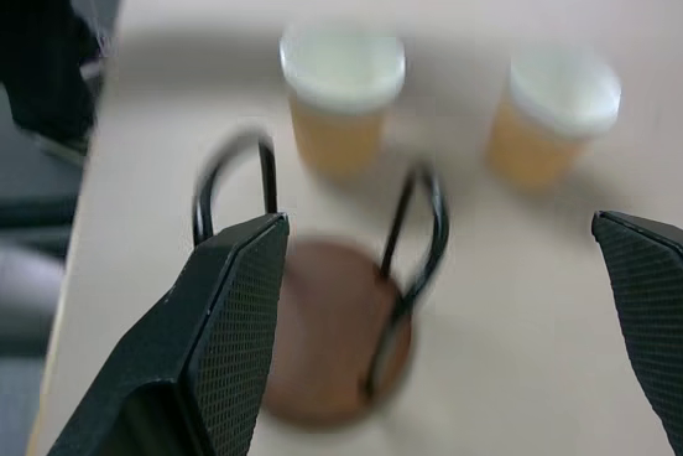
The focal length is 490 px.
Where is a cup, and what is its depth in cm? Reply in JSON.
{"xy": [562, 96], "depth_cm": 31.6}
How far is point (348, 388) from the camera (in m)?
0.254
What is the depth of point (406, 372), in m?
0.267
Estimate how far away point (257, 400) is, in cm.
8.0
